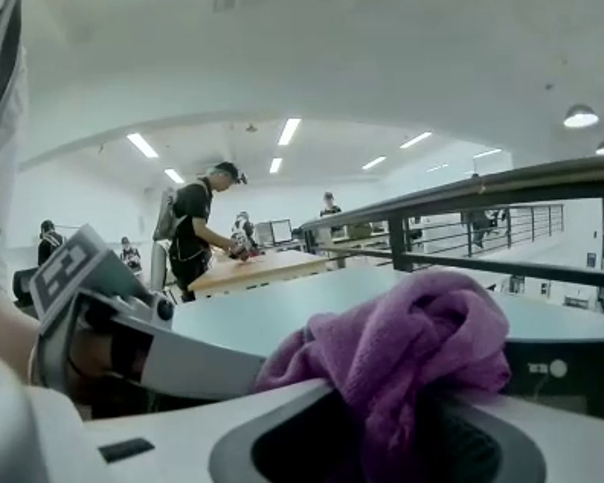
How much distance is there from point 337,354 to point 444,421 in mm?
50

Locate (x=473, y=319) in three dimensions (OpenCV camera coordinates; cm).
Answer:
(6.7, 3.1, 7.1)

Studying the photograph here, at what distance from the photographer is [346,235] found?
281.2cm

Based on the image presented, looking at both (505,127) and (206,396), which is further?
(505,127)

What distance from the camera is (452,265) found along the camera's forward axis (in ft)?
2.018

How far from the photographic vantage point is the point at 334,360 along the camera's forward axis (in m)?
0.089

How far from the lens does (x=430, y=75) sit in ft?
7.515

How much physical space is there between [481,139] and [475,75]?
1028mm

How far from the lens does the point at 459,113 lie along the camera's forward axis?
2.549m

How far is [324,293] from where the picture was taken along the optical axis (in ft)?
2.080

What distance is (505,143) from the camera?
2.827 m

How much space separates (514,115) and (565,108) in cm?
117.2

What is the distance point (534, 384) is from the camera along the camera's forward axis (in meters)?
0.058

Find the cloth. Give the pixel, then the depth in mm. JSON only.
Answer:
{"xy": [406, 337], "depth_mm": 74}

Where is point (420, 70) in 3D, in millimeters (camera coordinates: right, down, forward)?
(1288, -2189, 2262)

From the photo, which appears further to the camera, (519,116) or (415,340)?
(519,116)

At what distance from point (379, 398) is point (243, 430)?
0.050 meters

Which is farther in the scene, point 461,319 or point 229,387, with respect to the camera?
point 229,387
